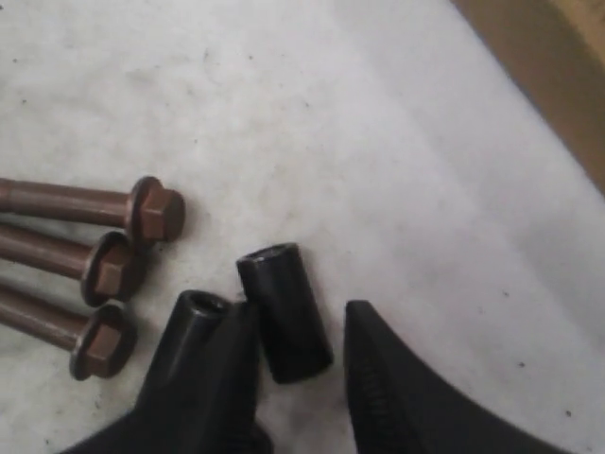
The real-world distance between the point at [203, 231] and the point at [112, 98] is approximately 0.047 meters.
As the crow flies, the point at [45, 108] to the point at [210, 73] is 0.049 meters.
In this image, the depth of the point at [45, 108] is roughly 0.136 meters.
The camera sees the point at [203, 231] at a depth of 0.136 meters.
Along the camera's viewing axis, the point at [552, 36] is 0.103 meters out.
